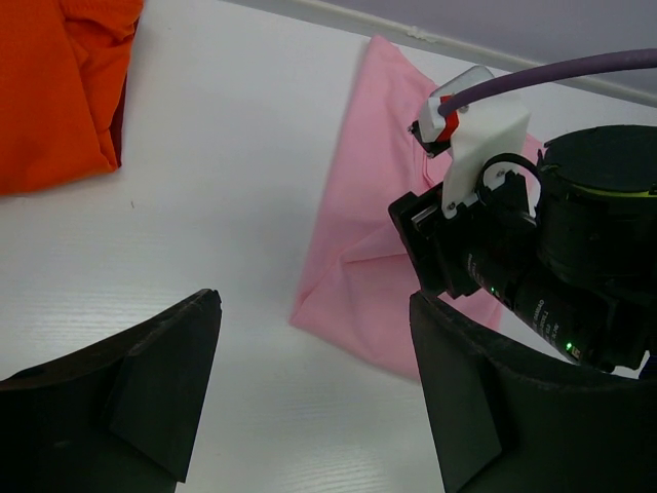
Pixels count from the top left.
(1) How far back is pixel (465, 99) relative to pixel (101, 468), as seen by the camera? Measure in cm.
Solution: 13.9 cm
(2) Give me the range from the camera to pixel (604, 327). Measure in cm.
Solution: 18.7 cm
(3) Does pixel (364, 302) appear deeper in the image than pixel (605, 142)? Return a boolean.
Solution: true
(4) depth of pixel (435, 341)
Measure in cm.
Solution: 11.4 cm
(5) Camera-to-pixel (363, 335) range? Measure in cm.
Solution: 39.0 cm
